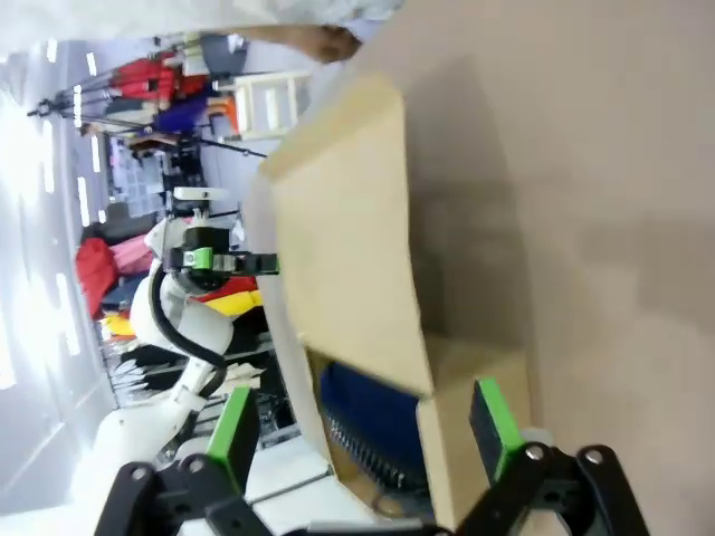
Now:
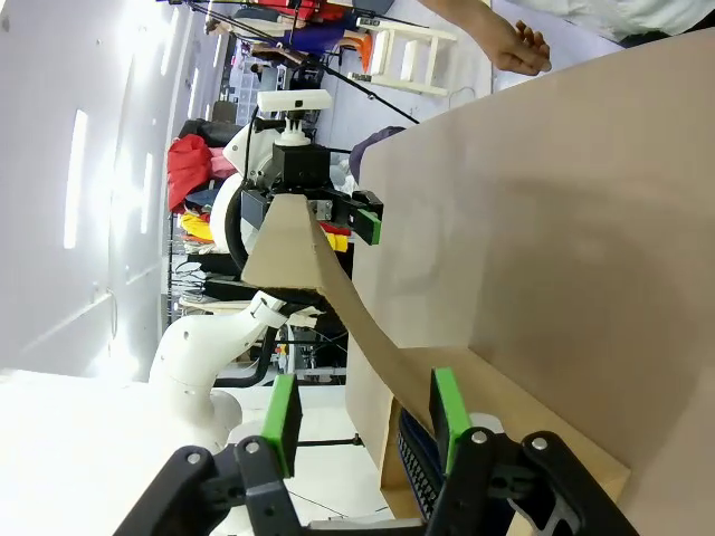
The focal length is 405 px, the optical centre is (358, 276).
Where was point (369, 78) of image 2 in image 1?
[240, 137]
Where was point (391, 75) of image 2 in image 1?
[259, 127]
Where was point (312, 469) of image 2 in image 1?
[301, 512]
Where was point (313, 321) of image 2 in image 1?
[256, 381]
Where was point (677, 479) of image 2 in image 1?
[571, 333]
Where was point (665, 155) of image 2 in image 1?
[440, 77]
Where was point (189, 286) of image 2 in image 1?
[131, 386]
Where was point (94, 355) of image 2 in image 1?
[69, 485]
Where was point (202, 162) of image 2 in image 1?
[108, 262]
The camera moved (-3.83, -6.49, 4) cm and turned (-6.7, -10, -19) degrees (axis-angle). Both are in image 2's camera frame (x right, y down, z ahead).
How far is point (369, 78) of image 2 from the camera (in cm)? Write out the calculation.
In image 1: (240, 137)
Lens distortion: too large to triangulate
Depth ≈ 231.5 cm
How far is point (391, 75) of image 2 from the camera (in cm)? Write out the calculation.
In image 1: (259, 127)
Lens distortion: too large to triangulate
Depth ≈ 236.4 cm
